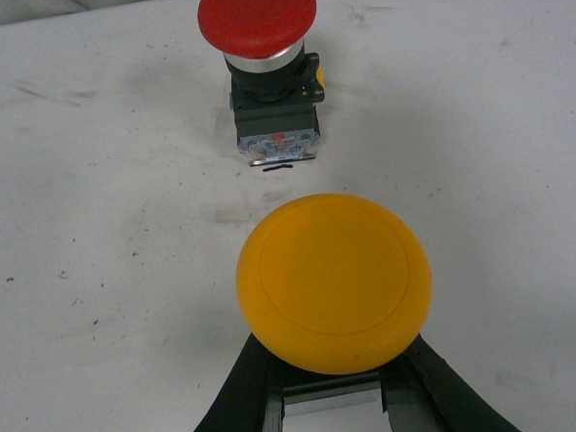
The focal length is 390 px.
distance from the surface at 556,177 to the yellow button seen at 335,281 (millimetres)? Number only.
151
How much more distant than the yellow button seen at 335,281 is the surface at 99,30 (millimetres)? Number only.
161
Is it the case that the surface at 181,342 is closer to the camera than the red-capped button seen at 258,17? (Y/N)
N
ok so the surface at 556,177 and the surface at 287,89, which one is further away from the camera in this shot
surface at 556,177
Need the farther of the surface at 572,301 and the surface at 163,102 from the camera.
surface at 163,102
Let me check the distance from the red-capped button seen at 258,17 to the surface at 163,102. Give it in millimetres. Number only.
102
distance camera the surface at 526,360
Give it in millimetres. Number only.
145
